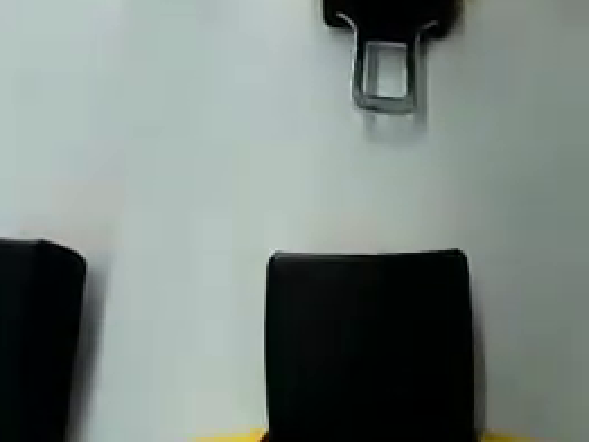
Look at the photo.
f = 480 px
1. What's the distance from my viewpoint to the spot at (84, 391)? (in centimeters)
14.0
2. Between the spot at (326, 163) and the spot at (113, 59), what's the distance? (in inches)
4.1
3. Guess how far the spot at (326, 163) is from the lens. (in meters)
0.154
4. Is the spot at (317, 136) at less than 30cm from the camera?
Yes.
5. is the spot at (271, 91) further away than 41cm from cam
No.
